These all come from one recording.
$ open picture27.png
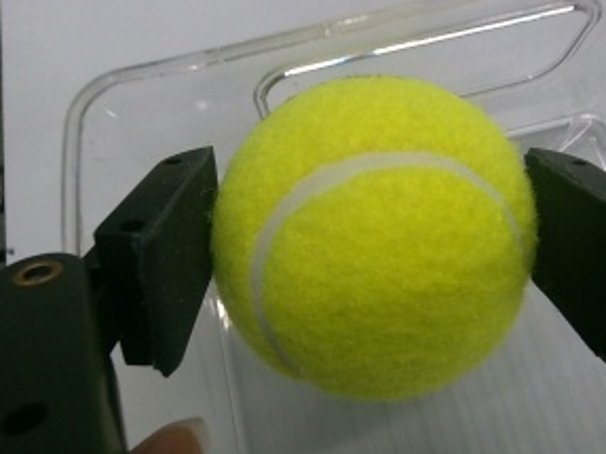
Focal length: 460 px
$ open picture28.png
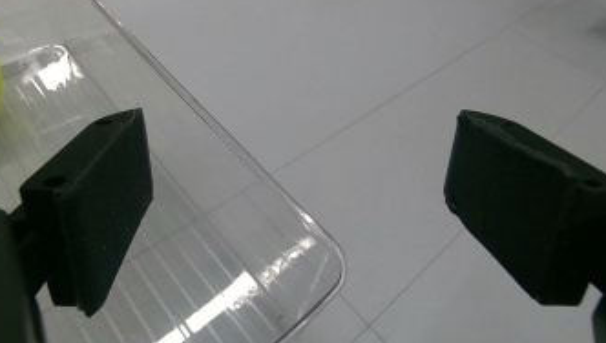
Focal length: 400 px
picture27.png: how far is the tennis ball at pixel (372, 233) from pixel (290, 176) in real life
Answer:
19 mm
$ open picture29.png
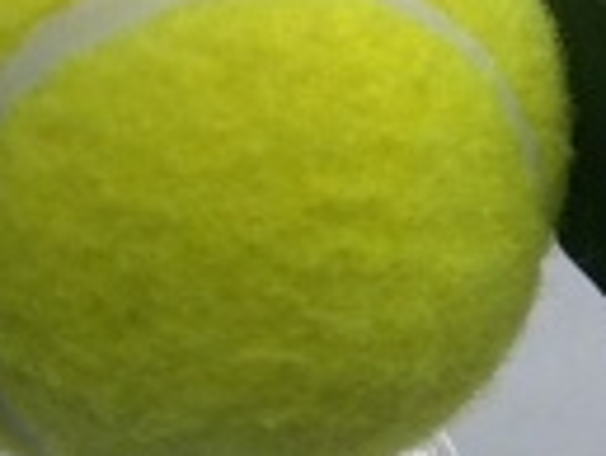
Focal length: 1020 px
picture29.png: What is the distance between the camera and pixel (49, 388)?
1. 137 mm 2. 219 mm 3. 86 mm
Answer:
3.
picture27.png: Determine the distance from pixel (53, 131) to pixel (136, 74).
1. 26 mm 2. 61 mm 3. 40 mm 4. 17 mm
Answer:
3.
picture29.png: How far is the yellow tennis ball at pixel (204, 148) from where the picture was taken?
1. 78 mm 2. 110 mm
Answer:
1.
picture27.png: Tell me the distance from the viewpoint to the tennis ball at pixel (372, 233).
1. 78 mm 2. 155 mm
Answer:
1.
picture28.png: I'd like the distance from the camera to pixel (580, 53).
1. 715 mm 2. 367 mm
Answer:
2.
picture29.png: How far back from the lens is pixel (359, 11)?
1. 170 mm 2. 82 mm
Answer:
2.
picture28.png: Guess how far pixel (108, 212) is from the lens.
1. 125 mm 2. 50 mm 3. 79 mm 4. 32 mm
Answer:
3.
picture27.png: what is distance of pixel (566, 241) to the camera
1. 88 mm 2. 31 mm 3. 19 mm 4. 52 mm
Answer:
1.
